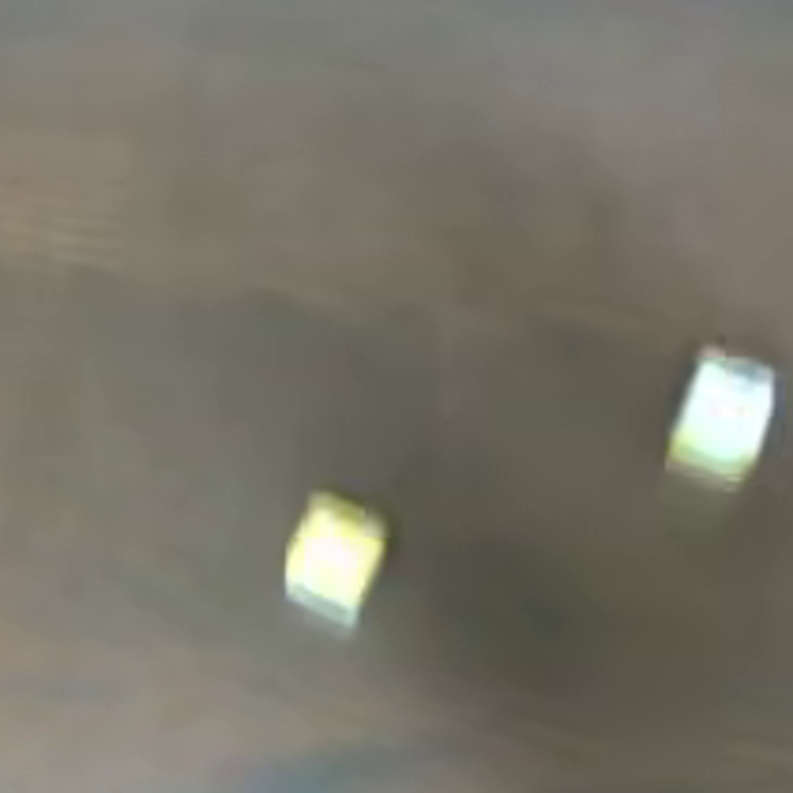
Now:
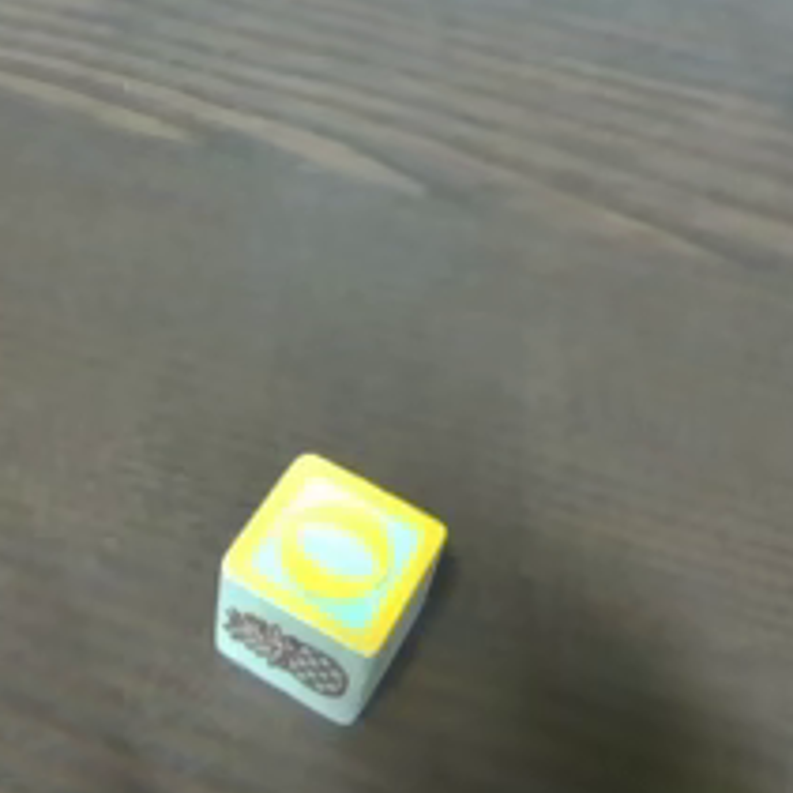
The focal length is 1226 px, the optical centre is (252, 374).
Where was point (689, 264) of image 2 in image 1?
[527, 337]
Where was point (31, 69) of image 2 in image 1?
[138, 255]
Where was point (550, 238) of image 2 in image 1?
[447, 331]
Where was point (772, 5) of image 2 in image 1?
[592, 122]
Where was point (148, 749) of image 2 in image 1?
[262, 650]
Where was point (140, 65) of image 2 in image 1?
[201, 242]
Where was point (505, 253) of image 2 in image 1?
[422, 346]
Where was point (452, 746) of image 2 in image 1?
[402, 632]
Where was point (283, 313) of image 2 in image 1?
[302, 405]
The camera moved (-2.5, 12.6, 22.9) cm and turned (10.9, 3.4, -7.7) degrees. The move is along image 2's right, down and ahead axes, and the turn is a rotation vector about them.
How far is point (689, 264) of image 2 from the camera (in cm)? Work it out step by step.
In image 1: (527, 337)
Lens distortion: small
With the camera's turn undone = (527, 337) rotated by (-10.9, -3.4, 7.7) degrees = (442, 603)
Parallax in y = 603 - 264 = 339 px
Pixels from centre = 603 - 374 = 229 px
Depth = (focal length · move down - pixels from centre · move ahead) / parallax = (1226 · 12.6 - 229 · 22.9) / 339 = (15447.6 - 5244.1) / 339 = 10203.5 / 339 = 30.1 cm
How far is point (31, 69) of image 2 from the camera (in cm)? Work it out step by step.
In image 1: (138, 255)
Lens distortion: small
With the camera's turn undone = (138, 255) rotated by (-10.9, -3.4, 7.7) degrees = (66, 469)
Parallax in y = 469 - 69 = 400 px
Pixels from centre = 469 - 374 = 95 px
Depth = (focal length · move down - pixels from centre · move ahead) / parallax = (1226 · 12.6 - 95 · 22.9) / 400 = (15447.6 - 2175.5) / 400 = 13272.1 / 400 = 33.2 cm
